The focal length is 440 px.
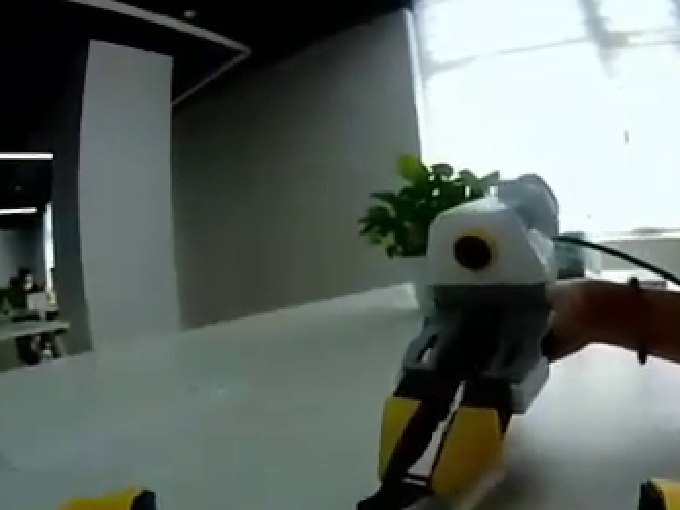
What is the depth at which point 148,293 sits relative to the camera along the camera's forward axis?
3291 millimetres

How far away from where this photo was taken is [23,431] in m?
0.343

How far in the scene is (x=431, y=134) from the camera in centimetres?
263.0

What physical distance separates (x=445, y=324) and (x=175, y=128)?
4.460m

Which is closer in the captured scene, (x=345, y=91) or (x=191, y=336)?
(x=191, y=336)

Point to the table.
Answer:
[224,453]

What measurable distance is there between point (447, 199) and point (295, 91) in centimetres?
257.8

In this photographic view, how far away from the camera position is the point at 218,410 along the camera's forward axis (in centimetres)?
41.0

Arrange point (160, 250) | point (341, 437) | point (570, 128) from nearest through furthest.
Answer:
point (341, 437)
point (570, 128)
point (160, 250)

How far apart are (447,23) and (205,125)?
237.6 centimetres

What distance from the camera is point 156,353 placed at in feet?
2.509

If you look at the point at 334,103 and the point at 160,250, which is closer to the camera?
the point at 334,103

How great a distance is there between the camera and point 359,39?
9.333 feet

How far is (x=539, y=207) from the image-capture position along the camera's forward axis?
244mm

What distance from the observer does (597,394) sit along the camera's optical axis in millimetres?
325

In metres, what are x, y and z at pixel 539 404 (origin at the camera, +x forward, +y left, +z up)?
(0.331, -0.172, -0.128)

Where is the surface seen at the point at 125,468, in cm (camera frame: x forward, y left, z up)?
(27.6, 16.9, -15.7)

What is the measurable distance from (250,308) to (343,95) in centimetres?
185.3
